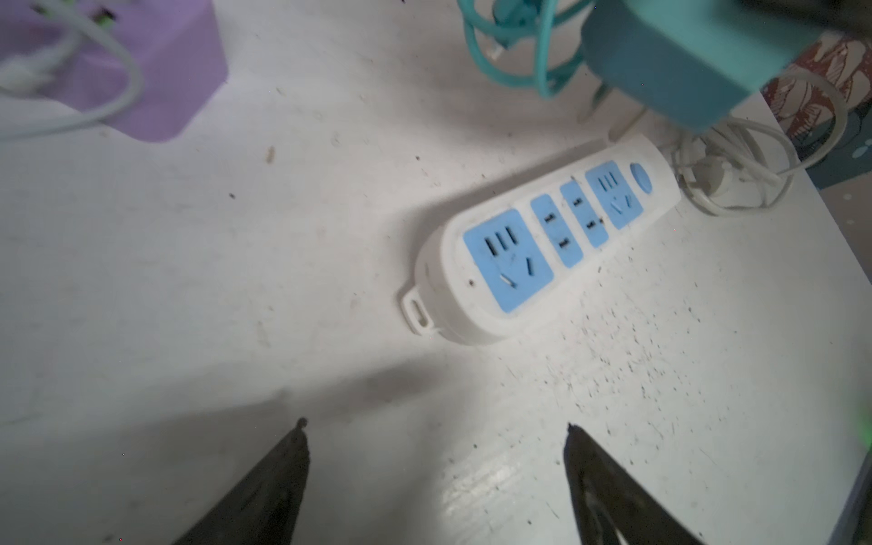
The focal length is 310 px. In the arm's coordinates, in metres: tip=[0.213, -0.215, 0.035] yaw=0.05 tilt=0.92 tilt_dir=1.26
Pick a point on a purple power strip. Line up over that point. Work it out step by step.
Purple power strip: pixel (168, 31)
Where the gripper would land: (405, 431)
Error right in the picture ≈ -0.093 m
Error up in the picture ≈ 0.112 m
Picture right, in the arm's axes = (cos(yaw), sin(yaw)) = (cos(0.05), sin(0.05)) = (0.999, 0.050)
Picture up, in the arm's axes = (-sin(yaw), cos(yaw)) = (-0.050, 0.999)
Move = error right · picture right + error up · picture up = -0.093 · (0.999, 0.050) + 0.112 · (-0.050, 0.999) = (-0.099, 0.107) m
Goal = tip + move = (0.213, -0.215) + (-0.099, 0.107) = (0.114, -0.108) m
Distance to move = √((-0.099)² + 0.107²) = 0.146 m
Lined up to begin with (within 0.02 m)? 0.146 ≥ 0.02, so no
